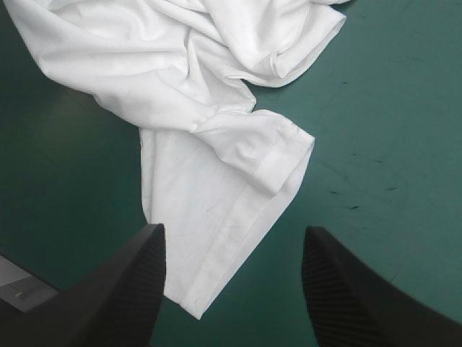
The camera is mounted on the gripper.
(1) How far ahead of the fingertips is the fabric near x=164, y=64, measured along the gripper's pointing direction?
Options: 8 in | 4 in | 2 in | 16 in
Solution: 8 in
(2) In the wrist camera image, what side-to-side and up-down translation aligns the tool tip with the fabric near x=164, y=64?
Options: left 2 in, then up 2 in | right 2 in, then up 2 in | left 2 in, then down 2 in | right 2 in, then down 2 in
Solution: left 2 in, then up 2 in
